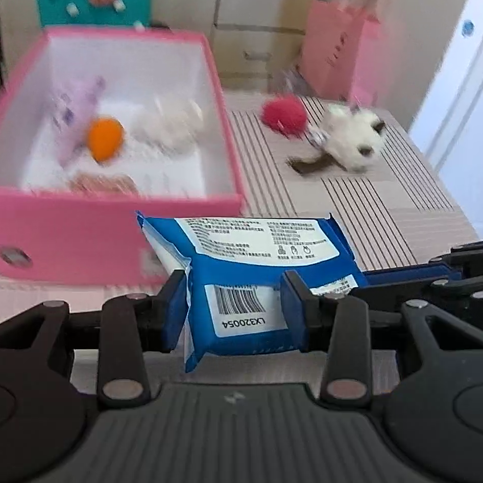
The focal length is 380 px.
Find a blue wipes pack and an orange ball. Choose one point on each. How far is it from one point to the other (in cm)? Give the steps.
Blue wipes pack: at (234, 263), depth ~ 16.8 cm
Orange ball: at (106, 134), depth ~ 39.6 cm
Offset across the image ~ 16.6 cm
Depth offset = 39.6 - 16.8 = 22.8 cm
Straight-line distance = sqrt(offset across the image**2 + depth offset**2) = sqrt(16.6**2 + 22.8**2) = 28.2 cm
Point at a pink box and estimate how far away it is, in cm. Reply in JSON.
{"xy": [32, 231], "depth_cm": 24.2}
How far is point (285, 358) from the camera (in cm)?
28.5
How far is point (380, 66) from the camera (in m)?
0.888
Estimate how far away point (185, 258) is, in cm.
16.2
